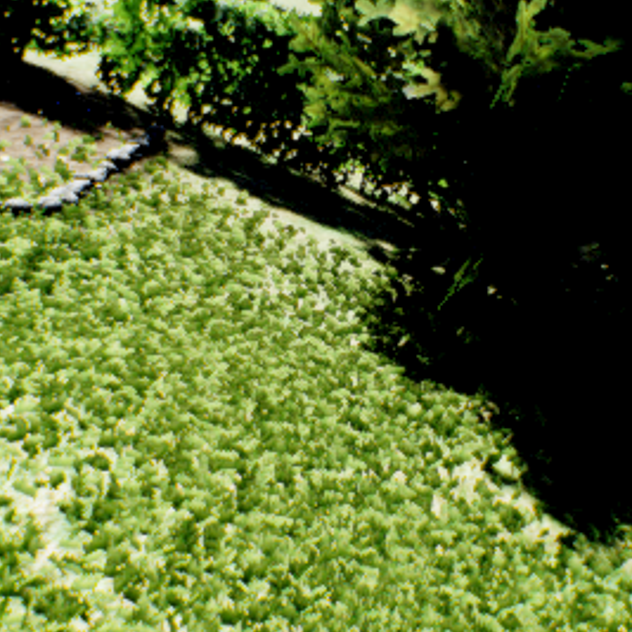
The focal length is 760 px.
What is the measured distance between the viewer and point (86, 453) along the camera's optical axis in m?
3.88

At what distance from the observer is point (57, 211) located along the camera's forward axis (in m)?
6.03

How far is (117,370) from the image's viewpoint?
14.7 feet

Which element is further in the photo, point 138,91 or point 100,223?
point 138,91

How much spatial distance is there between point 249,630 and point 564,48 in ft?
13.4

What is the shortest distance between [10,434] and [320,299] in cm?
321

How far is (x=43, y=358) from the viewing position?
4394mm

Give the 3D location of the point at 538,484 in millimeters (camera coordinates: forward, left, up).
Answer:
(4999, -1482, -1089)

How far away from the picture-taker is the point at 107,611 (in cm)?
310

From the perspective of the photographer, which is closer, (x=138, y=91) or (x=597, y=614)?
(x=597, y=614)

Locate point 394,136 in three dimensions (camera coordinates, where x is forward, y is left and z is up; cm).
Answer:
(602, -65, 147)

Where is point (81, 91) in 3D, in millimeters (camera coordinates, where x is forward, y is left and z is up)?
(9564, 2926, 2871)

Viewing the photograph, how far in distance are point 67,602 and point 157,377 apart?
5.66 ft

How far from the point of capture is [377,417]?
496cm

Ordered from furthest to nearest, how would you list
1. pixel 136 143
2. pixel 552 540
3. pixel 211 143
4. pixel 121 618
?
pixel 211 143 > pixel 136 143 > pixel 552 540 > pixel 121 618

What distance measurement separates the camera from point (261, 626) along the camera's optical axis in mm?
3205

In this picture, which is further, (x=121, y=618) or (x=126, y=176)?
(x=126, y=176)

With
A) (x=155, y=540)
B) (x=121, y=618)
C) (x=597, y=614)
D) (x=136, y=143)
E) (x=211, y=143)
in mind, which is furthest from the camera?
(x=211, y=143)

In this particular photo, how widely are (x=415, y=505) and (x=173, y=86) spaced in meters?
6.91

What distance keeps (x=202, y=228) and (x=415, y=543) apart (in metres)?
3.74

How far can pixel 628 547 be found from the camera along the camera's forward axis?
4.72m

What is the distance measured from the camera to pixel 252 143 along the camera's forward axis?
30.8 feet

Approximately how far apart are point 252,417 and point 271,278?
208 cm
